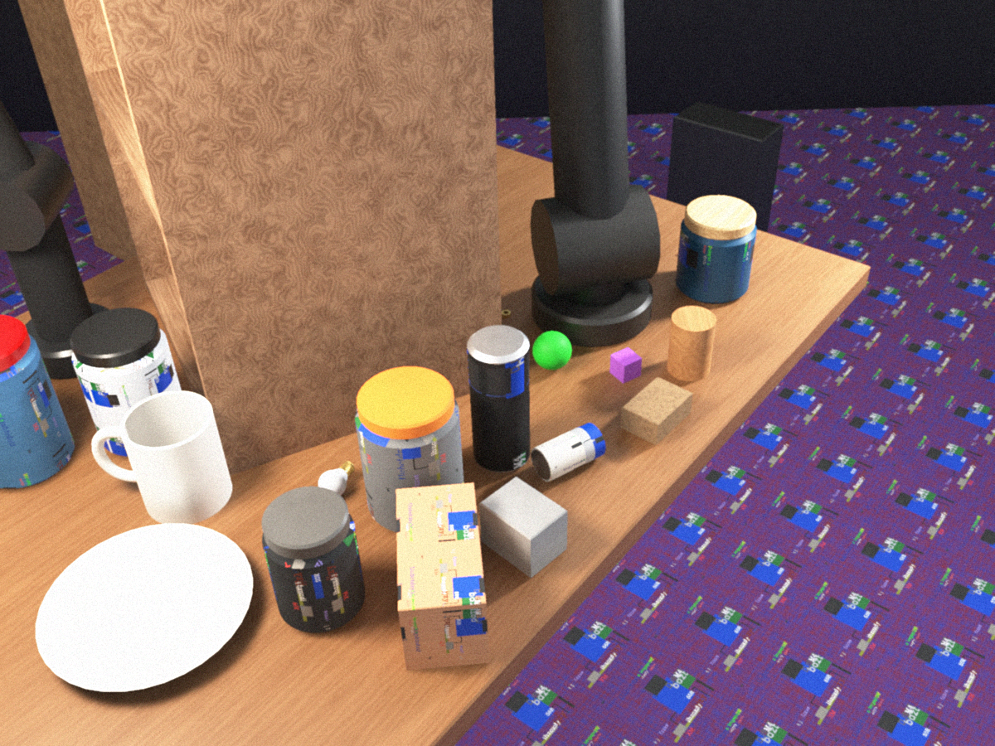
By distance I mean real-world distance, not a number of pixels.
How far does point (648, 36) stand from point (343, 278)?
2.841 metres

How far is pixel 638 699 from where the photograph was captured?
1750mm

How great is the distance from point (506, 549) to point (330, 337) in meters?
0.245

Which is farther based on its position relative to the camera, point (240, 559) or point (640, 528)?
point (640, 528)

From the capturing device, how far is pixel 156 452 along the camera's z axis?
33.02 inches

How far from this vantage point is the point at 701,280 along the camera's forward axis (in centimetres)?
111.6

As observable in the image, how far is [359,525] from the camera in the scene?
88.6cm

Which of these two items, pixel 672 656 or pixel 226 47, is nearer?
pixel 226 47

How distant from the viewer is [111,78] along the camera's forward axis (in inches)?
39.77

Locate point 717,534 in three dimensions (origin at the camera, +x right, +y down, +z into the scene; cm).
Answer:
(44.1, 32.3, 204.2)

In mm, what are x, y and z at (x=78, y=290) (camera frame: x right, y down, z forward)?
(-428, -84, 1041)

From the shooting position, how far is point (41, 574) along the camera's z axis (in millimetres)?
853

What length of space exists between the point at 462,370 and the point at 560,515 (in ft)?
0.753

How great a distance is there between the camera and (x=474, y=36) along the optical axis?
31.86 inches

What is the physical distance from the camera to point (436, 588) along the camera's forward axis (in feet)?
2.423

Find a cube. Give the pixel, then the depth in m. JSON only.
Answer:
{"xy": [625, 365], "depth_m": 1.018}

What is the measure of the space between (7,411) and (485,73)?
0.500 m

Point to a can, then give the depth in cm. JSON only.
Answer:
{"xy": [499, 398], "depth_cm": 87.3}

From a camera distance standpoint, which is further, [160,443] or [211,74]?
[160,443]
